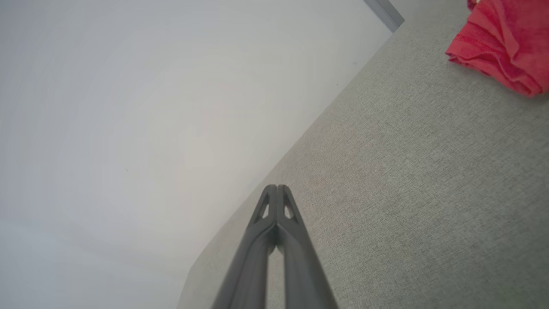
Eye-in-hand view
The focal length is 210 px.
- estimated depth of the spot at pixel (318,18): 48.7 centimetres
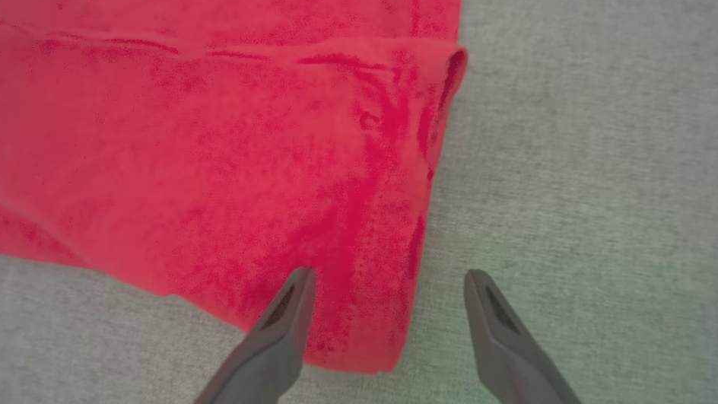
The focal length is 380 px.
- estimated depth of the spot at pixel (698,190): 12.2 centimetres
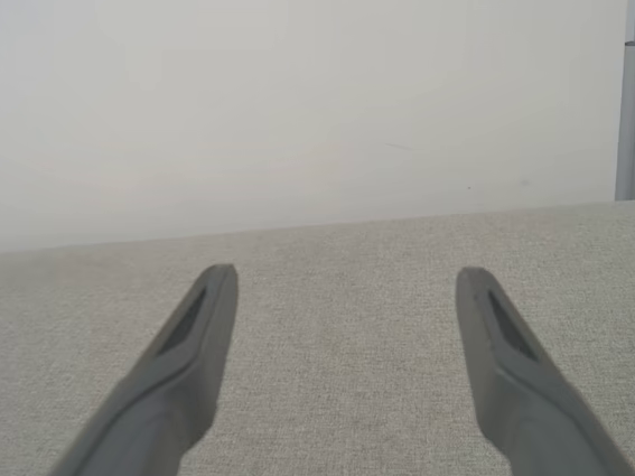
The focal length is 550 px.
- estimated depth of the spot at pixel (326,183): 67.0 centimetres
